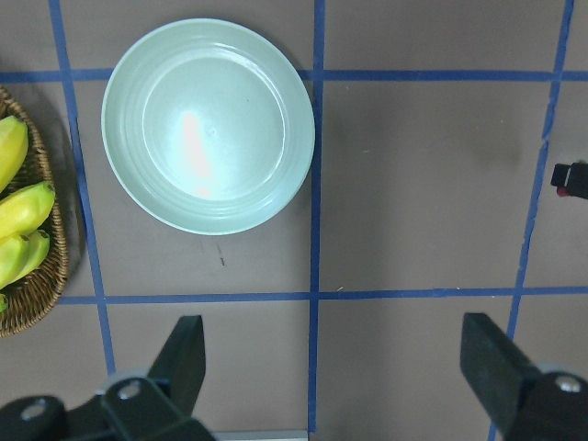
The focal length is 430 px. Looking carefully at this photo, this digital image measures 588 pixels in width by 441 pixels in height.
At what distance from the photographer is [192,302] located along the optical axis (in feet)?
1.582

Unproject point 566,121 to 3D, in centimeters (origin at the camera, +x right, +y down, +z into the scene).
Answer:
(27.3, -10.1, 44.1)

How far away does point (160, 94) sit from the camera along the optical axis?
15.98 inches

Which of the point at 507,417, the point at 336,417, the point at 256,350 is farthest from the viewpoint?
the point at 336,417

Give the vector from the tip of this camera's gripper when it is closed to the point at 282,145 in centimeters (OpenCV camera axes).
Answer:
(-3.0, -11.1, 26.6)

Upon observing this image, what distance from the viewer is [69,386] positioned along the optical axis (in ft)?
1.669

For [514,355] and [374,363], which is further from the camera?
[374,363]

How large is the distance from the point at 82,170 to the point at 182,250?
0.419 ft

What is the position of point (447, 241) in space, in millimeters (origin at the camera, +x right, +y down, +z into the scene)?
(162, 24, 475)

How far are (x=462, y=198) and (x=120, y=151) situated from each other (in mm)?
351

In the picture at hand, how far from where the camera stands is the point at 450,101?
428mm

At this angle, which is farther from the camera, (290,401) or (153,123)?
(290,401)

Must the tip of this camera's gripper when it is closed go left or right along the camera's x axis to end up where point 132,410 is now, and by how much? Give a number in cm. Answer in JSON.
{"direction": "left", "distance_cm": 4.8}

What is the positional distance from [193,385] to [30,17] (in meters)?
0.406

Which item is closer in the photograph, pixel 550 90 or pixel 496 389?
pixel 496 389

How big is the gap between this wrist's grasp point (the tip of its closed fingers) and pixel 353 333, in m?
0.362

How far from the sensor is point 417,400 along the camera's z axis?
53.9 cm

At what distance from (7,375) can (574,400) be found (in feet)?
1.939

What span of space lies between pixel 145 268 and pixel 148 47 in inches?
8.91

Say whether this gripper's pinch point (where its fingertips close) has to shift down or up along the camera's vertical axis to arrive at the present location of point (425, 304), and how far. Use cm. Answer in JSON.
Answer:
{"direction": "down", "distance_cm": 6.0}

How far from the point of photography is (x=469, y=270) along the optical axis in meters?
0.487

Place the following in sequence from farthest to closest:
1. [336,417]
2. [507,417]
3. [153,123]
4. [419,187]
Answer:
[336,417], [419,187], [153,123], [507,417]

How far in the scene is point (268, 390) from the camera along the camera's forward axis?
524mm

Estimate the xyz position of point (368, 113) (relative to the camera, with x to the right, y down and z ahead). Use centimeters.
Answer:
(6.7, -10.5, 42.7)

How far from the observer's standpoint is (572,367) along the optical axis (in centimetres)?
53.7

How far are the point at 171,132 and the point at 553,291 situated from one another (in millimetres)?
462

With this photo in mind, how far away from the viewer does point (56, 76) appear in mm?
403
